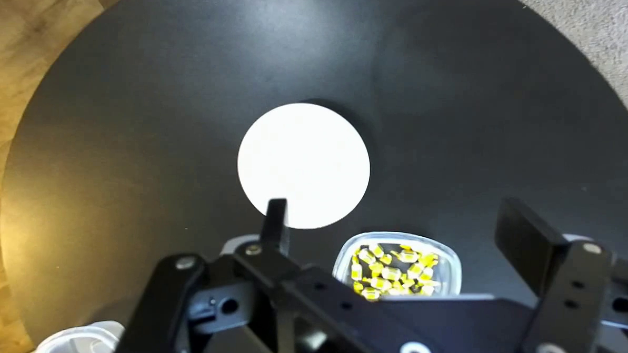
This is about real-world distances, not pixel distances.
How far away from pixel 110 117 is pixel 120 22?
0.137 m

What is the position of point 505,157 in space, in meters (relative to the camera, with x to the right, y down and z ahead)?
(0.263, -0.027, 0.525)

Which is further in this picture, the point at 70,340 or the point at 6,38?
the point at 6,38

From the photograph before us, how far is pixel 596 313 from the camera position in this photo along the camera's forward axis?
0.081m

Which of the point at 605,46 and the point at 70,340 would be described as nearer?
the point at 70,340

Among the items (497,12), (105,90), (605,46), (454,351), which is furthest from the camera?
(605,46)

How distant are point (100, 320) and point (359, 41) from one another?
645mm

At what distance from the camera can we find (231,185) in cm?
58.6

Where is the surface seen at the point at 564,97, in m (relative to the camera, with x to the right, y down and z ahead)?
(0.324, -0.102, 0.495)

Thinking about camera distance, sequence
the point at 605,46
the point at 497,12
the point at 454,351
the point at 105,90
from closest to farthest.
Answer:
1. the point at 454,351
2. the point at 497,12
3. the point at 105,90
4. the point at 605,46

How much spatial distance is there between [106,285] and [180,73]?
1.285 ft

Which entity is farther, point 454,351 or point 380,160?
point 380,160

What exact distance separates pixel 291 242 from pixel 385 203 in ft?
0.516

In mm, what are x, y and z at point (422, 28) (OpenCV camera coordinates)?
(139, -189, 494)

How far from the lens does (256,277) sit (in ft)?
0.341

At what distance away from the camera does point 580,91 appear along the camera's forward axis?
491mm

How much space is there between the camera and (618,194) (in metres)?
0.522

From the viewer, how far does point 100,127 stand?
1.934 ft

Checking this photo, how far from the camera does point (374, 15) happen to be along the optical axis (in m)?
0.497

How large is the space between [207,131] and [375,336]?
0.531m

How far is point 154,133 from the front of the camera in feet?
1.903

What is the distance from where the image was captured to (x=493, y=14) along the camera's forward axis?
47.9cm

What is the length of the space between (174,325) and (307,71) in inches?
18.72
